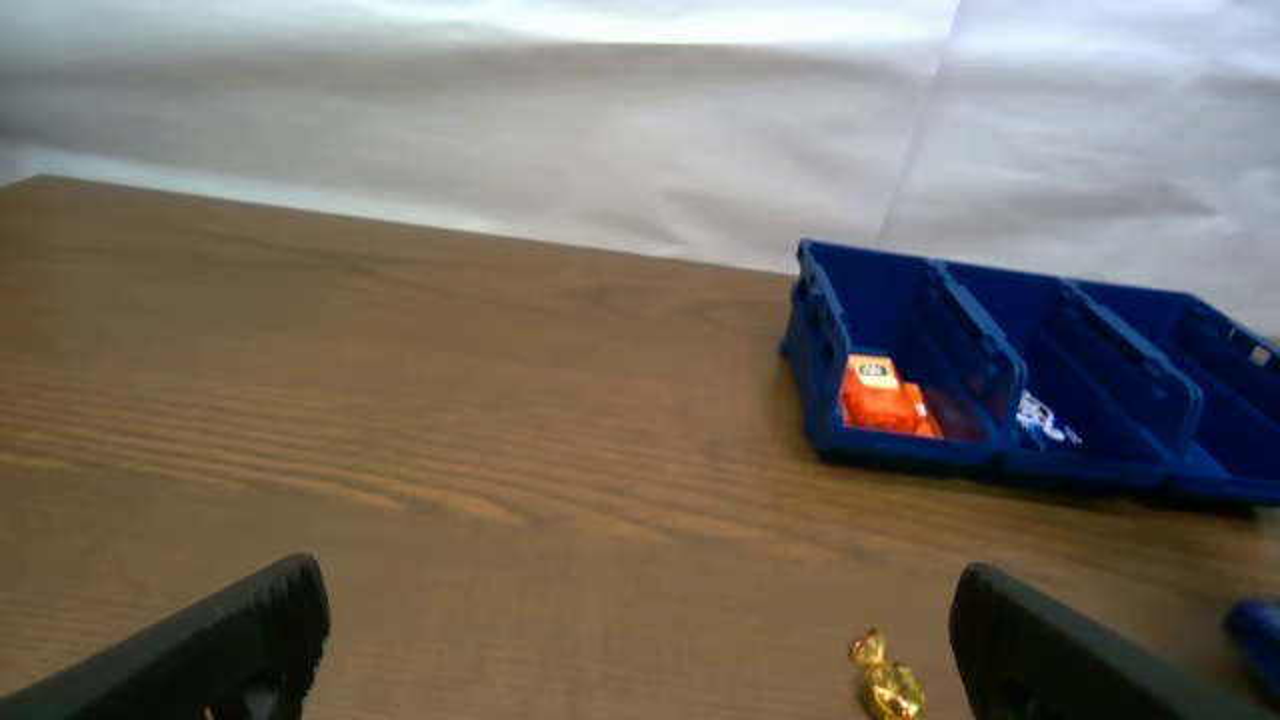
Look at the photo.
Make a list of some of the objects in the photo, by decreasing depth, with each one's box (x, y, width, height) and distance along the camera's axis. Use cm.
- blue plastic bin: [782, 240, 242, 232], 47.0 cm
- blue and white wrapper: [1016, 390, 66, 60], 41.2 cm
- blue plastic bin: [1080, 282, 200, 222], 40.6 cm
- orange candy packet: [840, 354, 102, 84], 39.3 cm
- blue plastic bin: [946, 262, 256, 232], 38.3 cm
- dark blue object: [782, 240, 498, 264], 36.4 cm

